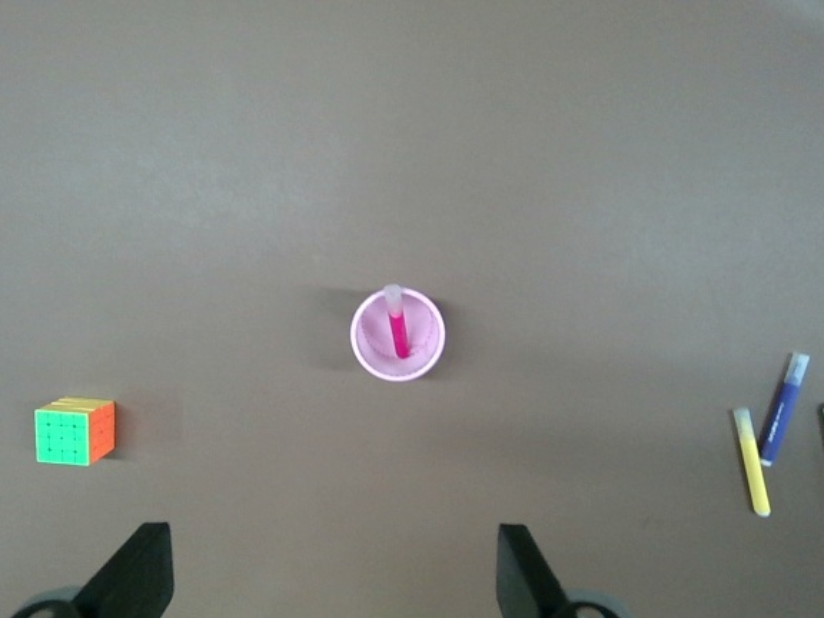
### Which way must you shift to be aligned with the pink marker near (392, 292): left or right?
From what I can see, right.

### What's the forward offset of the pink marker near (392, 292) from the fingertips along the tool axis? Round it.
Roughly 0.38m ahead of the tips.

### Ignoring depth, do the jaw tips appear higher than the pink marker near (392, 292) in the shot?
No.

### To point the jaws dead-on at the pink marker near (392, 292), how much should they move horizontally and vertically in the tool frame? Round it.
It's 0.03m to the right and 0.08m up.

